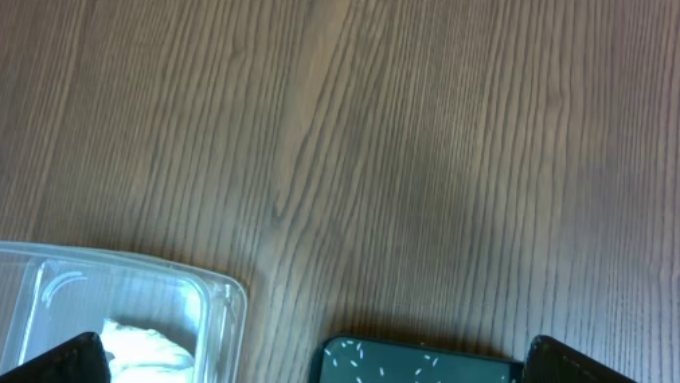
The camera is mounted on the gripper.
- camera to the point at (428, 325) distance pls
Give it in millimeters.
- 360 millimetres.
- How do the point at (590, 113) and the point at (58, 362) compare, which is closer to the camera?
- The point at (58, 362).
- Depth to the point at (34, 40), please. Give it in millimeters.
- 390 millimetres.
